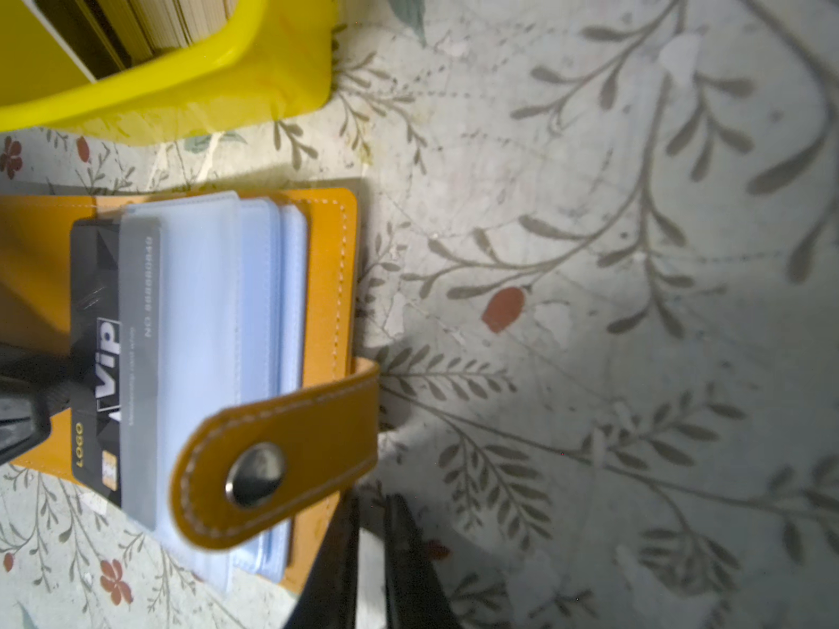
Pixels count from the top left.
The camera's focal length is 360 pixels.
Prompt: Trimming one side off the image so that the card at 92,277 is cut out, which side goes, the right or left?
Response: left

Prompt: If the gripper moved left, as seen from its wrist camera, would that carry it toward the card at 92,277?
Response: yes

